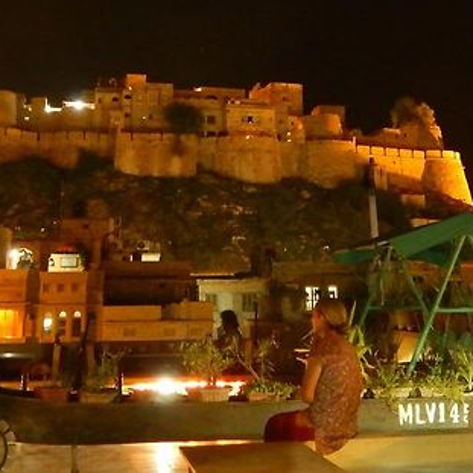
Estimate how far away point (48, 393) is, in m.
6.867
